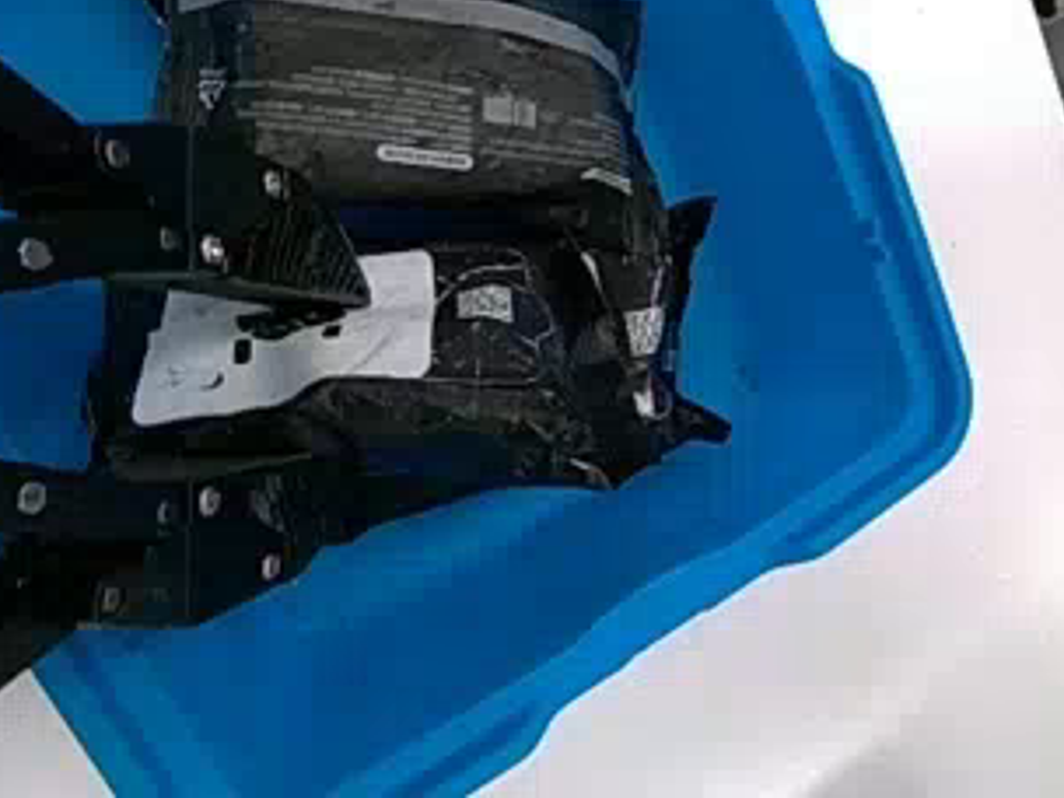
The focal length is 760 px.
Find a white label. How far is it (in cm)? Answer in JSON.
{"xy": [390, 334], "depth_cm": 17.5}
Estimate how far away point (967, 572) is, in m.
0.33
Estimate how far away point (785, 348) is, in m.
0.27
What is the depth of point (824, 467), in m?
0.23
